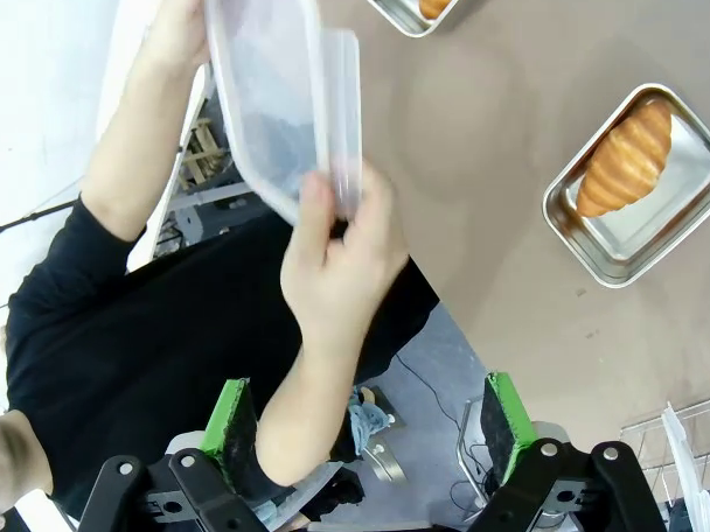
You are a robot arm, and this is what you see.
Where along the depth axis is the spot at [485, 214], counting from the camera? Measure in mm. Approx. 499mm
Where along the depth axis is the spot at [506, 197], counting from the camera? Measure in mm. Approx. 473mm
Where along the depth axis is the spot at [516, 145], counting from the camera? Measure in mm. Approx. 439mm
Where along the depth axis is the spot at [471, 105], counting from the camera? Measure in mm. Approx. 457mm
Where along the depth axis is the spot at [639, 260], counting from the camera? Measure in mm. Approx. 377mm
